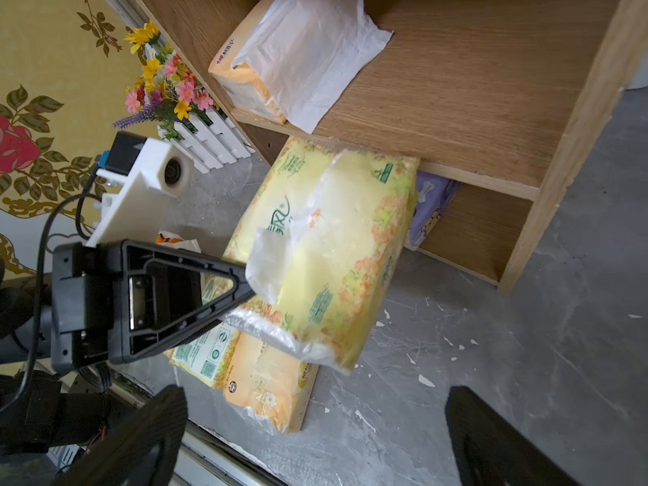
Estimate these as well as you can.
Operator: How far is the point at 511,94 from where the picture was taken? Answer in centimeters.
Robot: About 19.0 centimeters.
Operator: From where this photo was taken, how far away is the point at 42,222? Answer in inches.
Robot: About 21.8 inches.
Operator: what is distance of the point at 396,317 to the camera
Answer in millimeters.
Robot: Looks like 323 millimeters.
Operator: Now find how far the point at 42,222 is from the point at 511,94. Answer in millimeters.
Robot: That's roughly 816 millimeters.
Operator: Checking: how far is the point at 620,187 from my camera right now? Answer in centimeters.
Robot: Maybe 29.9 centimeters.
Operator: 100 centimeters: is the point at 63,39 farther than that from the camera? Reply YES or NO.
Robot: NO
